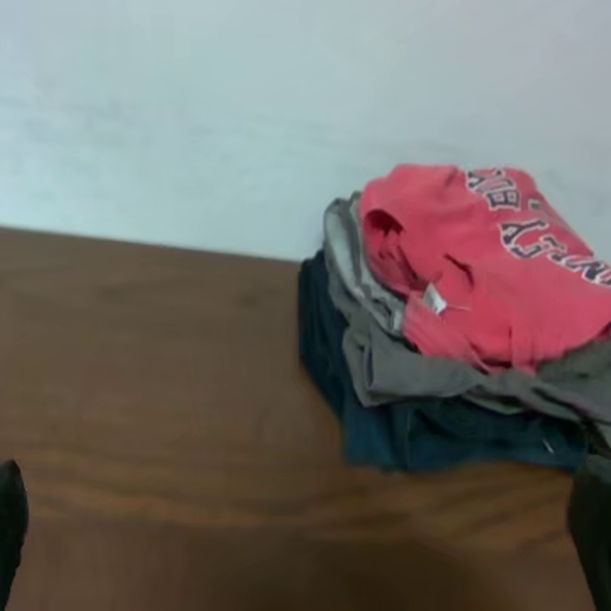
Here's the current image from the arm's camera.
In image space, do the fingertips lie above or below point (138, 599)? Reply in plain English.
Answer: In the picture, the fingertips are above point (138, 599).
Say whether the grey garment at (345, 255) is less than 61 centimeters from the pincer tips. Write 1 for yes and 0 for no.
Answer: 1
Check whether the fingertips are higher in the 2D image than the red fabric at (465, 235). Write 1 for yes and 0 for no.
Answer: 0.
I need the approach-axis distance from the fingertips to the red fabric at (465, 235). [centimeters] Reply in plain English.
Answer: Around 34.9 centimeters to go.
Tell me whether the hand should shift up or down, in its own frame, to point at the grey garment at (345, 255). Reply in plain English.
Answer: Shift down.
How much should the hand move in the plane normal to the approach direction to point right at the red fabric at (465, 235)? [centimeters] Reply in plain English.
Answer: It's 13.4 centimeters to the right and 6.1 centimeters down.
